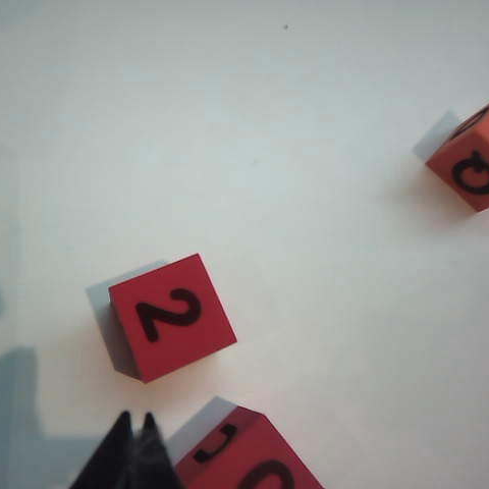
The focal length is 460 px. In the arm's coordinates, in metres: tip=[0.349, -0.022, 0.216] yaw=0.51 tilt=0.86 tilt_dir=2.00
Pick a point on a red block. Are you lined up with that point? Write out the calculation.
Red block: at (173, 320)
Going straight down, the gripper lands at: (131, 420)
Gap right in the image ≈ 0.017 m
Gap up in the image ≈ 0.048 m
Image right, in the arm's axes = (cos(yaw), sin(yaw)) = (cos(0.51), sin(0.51)) = (0.873, 0.488)
Image up, in the arm's axes = (-sin(yaw), cos(yaw)) = (-0.488, 0.873)
Move = gap right · image right + gap up · image up = 0.017 · (0.873, 0.488) + 0.048 · (-0.488, 0.873) = (-0.009, 0.050) m
New position = tip + move = (0.349, -0.022) + (-0.009, 0.050) = (0.340, 0.028) m
Distance to move = √((-0.009)² + 0.050²) = 0.051 m
Lined up (within 0.02 m)? 0.051 ≥ 0.02, so no
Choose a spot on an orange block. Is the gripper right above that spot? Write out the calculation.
Orange block: at (465, 162)
Going straight down, the gripper lands at: (131, 420)
Gap right in the image ≈ 0.213 m
Gap up in the image ≈ 0.167 m
Image right, in the arm's axes = (cos(yaw), sin(yaw)) = (cos(0.51), sin(0.51)) = (0.873, 0.488)
Image up, in the arm's axes = (-sin(yaw), cos(yaw)) = (-0.488, 0.873)
Move = gap right · image right + gap up · image up = 0.213 · (0.873, 0.488) + 0.167 · (-0.488, 0.873) = (0.104, 0.250) m
New position = tip + move = (0.349, -0.022) + (0.104, 0.250) = (0.453, 0.228) m
Distance to move = √(0.104² + 0.250²) = 0.271 m
Lined up (within 0.02 m)? 0.271 ≥ 0.02, so no
